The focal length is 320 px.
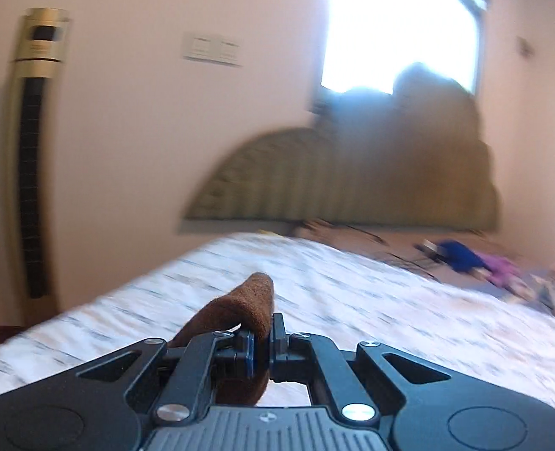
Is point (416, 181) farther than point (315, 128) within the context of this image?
Yes

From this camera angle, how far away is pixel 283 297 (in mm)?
477

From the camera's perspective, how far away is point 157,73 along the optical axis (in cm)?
76.8

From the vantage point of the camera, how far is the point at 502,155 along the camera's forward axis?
5.624 ft

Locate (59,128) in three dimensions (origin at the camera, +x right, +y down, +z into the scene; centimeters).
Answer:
(-57.9, -27.2, 67.2)

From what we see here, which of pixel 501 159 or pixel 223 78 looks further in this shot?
pixel 501 159

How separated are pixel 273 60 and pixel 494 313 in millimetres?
926

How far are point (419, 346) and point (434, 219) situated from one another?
1.17 meters

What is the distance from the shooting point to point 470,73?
138.7 centimetres

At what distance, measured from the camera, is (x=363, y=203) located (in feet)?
3.88

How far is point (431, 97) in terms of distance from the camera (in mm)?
1199

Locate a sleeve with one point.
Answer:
[248,306]

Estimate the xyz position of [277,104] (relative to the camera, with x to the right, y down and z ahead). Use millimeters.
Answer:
(3, -387, 963)

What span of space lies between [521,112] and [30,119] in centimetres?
274.0

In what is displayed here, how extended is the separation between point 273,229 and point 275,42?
0.62 m

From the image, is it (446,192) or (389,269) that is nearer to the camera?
(389,269)

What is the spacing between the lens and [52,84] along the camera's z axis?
51.2cm

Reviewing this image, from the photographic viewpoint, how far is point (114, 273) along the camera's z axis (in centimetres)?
88.2
